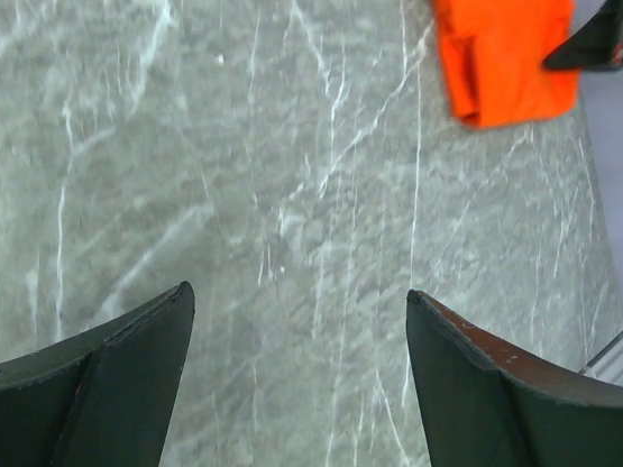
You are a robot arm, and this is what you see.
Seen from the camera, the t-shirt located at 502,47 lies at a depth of 49.0 cm.
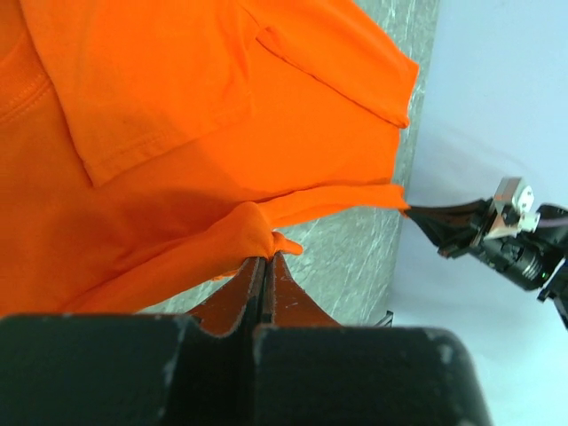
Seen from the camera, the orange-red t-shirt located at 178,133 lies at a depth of 26.0 cm.
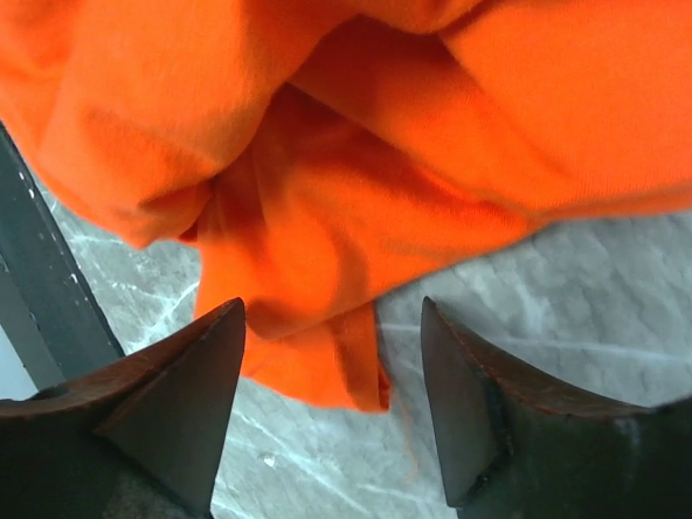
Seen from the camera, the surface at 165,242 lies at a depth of 21.0 cm.
